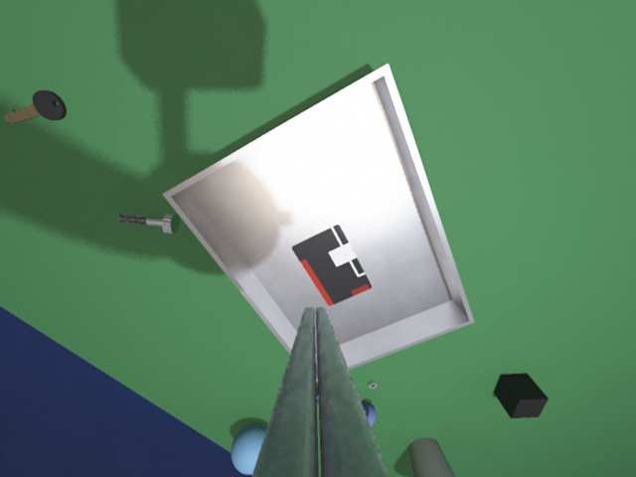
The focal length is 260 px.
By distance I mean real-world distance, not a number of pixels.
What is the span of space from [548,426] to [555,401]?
0.064 meters

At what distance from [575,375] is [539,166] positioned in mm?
327

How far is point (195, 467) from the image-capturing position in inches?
61.68

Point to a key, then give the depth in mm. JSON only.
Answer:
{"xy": [40, 108], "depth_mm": 207}

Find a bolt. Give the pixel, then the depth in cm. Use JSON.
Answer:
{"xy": [167, 223], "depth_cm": 23.5}

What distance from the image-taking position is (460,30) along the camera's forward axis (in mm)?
198

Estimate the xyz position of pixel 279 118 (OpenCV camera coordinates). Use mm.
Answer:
(-32, -99, 219)

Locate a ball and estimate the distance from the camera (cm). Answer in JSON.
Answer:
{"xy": [247, 446], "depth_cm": 34.7}

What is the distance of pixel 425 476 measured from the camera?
0.379 m

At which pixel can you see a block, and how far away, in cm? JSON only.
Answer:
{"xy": [520, 396], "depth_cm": 33.5}

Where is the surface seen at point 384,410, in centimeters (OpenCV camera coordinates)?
(9.7, 25.4, 39.0)

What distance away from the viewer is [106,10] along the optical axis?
186 mm

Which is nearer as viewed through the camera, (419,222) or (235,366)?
(419,222)

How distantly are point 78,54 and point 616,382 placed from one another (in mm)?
720

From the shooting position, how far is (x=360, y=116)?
0.714 ft

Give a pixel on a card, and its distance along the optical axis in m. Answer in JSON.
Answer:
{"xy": [332, 265], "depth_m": 0.276}

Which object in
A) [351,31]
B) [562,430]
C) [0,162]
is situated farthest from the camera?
[562,430]

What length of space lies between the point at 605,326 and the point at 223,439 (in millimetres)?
550

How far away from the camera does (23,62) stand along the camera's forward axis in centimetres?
19.7

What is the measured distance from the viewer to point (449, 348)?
33.9cm

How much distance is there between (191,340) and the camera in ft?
1.046

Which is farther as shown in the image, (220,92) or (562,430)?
(562,430)

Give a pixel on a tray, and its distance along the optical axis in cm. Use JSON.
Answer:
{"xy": [322, 191], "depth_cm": 24.3}
